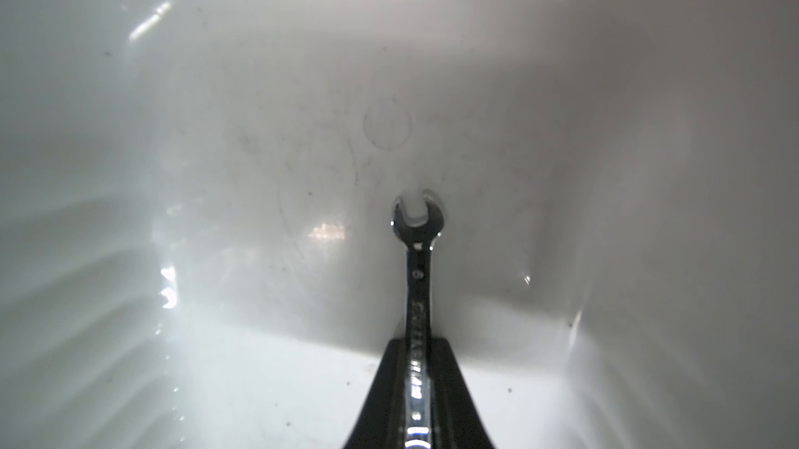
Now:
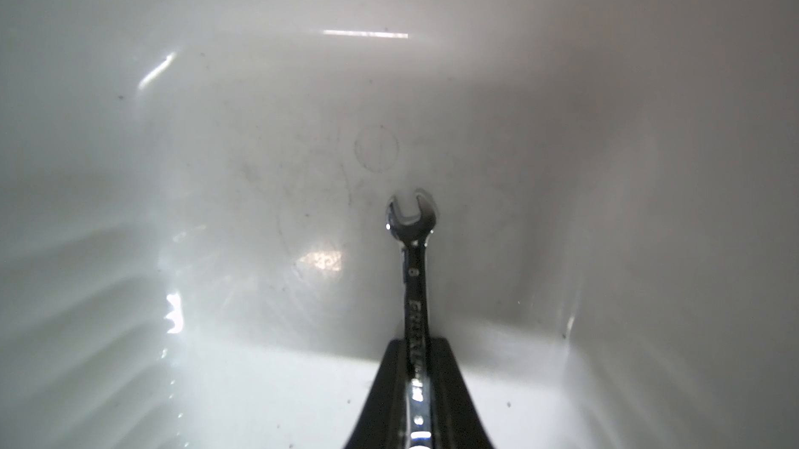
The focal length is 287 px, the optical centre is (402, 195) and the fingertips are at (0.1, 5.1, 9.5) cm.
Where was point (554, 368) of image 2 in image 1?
[558, 356]
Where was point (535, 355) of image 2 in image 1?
[539, 343]
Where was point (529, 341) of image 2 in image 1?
[535, 327]
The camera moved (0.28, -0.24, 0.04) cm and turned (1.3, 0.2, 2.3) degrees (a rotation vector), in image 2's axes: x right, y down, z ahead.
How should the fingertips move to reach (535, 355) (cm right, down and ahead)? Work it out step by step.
Match in image 1: (539, 343)
Lens distortion: small
Corrected for the turn = (539, 343) rotated by (-1.3, -0.2, -2.3) degrees = (545, 345)
Disparity in x = 545 - 535 = 10 px
Pixels from centre = 545 - 402 = 143 px
Depth = (focal length × move right - pixels from centre × move ahead) / disparity = (287 × 0.28 - 143 × 0.04) / 10 = (80.36 - 5.72) / 10 = 74.64 / 10 = 7.5 cm
Right of the camera ≈ 3.5 cm
Down from the camera ≈ 3.9 cm
From the fingertips = (right, down, depth) - fingertips = (3.5, 3.9, 7.5) - (0.1, 5.1, 9.5) = (3.4, -1.2, -2.0) cm
Between the fingers? no
